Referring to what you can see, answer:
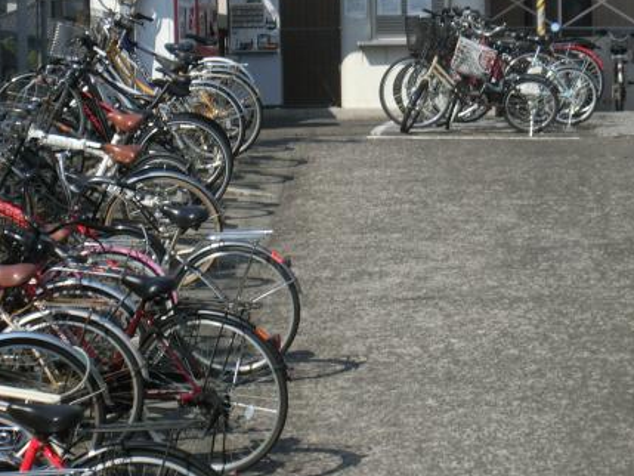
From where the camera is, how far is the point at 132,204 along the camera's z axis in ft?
30.4

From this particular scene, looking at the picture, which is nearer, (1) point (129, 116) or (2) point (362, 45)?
(1) point (129, 116)

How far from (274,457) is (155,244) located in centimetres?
139

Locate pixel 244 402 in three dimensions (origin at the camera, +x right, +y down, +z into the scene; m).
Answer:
(-0.31, 0.72, 7.37)

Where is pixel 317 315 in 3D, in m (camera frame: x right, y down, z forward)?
(0.00, 0.47, 10.22)

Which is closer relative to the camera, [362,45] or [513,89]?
[513,89]

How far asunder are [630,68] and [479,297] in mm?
14049

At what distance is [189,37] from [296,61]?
984 centimetres

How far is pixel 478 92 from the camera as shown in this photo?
16470mm

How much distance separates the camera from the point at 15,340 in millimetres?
6465

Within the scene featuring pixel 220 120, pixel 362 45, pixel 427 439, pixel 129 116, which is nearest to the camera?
pixel 427 439

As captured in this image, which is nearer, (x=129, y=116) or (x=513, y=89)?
(x=129, y=116)

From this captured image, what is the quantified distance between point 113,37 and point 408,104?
4.23m

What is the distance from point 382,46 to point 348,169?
23.9 feet

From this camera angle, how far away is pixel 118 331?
22.4 feet

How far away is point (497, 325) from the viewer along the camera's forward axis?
9878 mm

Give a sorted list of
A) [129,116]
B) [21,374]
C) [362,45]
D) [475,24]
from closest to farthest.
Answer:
[21,374] → [129,116] → [475,24] → [362,45]

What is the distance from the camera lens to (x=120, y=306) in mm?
7229

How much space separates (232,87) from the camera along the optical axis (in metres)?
14.3

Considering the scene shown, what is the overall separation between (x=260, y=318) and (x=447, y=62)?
809cm

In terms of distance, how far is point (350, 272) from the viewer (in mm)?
11145

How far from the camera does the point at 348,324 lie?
32.9 ft

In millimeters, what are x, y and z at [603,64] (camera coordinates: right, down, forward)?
(3775, -2284, 21898)
